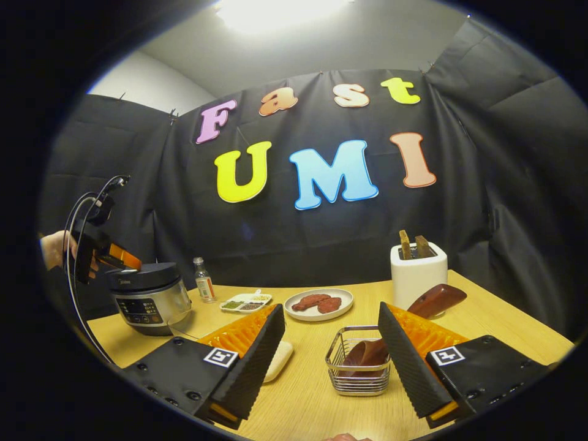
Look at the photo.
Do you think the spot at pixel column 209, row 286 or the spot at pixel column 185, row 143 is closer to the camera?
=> The spot at pixel column 209, row 286.
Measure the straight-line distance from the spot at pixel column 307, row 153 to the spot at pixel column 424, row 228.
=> Roughly 63.7 cm.
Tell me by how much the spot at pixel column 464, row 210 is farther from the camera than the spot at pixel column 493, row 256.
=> Roughly 13.8 cm.
